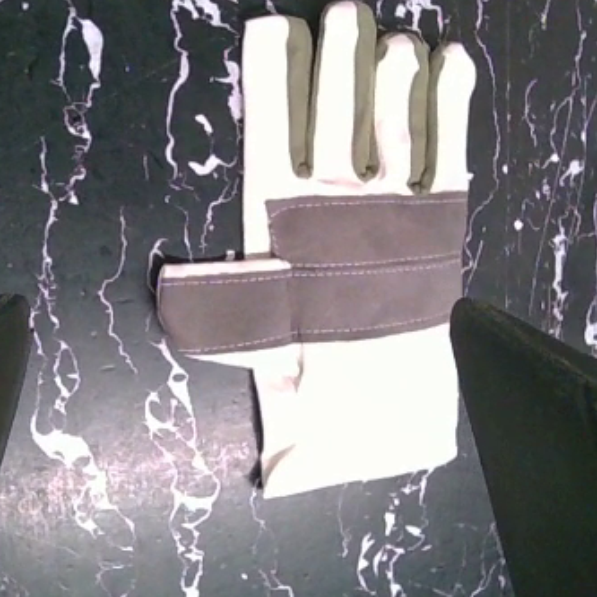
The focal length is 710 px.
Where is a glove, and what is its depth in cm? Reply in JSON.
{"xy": [334, 307], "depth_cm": 36.5}
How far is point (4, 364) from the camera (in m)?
0.134
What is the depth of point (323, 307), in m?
0.363
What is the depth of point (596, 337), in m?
0.465
